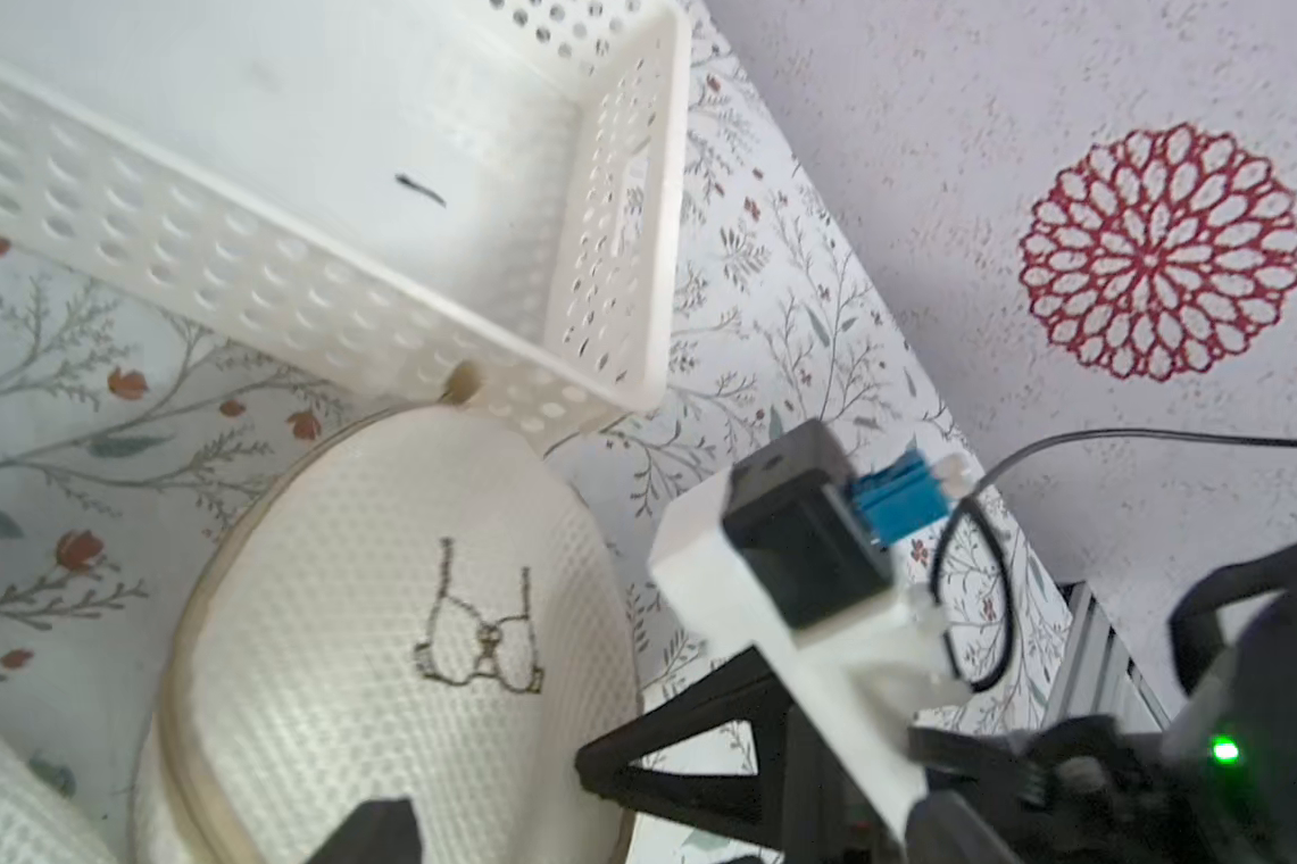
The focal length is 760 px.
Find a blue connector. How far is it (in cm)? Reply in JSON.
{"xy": [897, 499], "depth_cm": 16.8}
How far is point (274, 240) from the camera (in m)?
0.230
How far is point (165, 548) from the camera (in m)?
0.234
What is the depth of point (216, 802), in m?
0.156
